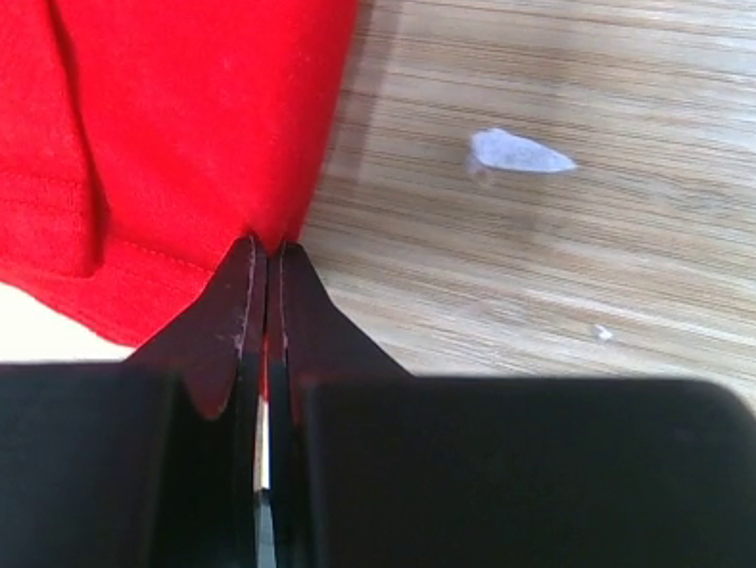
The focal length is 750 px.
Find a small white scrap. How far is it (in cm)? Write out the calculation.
Location: (520, 156)
Edges: (469, 150), (557, 150)
Span in pixels = 557 − 469 = 88 px
Real span ≈ 1.4 cm
Distance = focal length × real span / span in pixels = 750 × 1.4 / 88 = 11.9 cm
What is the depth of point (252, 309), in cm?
10.6
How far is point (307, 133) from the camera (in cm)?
13.8
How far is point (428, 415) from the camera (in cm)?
3.4
